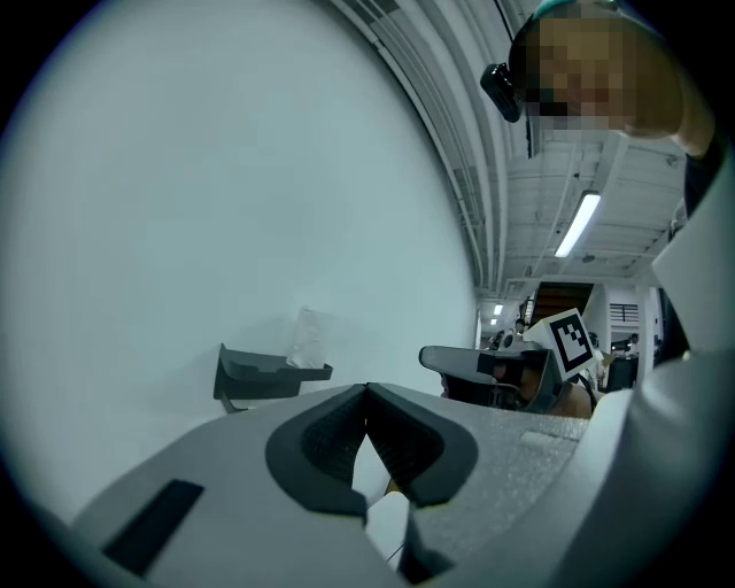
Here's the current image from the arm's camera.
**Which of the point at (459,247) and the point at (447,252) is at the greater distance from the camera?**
the point at (459,247)

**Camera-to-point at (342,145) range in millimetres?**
416 millimetres

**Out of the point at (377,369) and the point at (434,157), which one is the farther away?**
the point at (434,157)

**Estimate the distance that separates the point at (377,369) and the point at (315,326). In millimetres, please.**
378 millimetres

